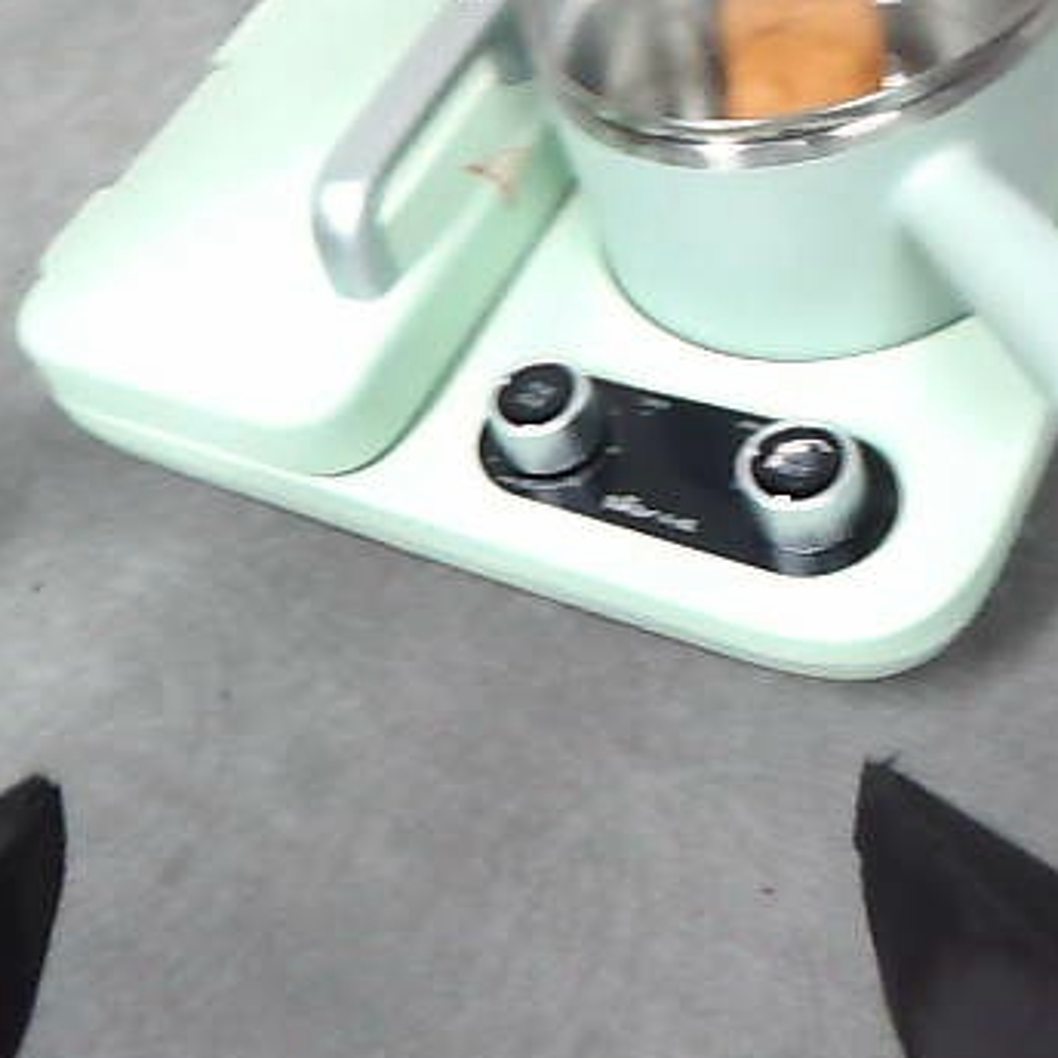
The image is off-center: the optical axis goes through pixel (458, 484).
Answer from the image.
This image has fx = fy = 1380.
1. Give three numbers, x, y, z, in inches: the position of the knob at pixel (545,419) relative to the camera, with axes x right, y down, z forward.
(1.0, -0.8, 16.4)
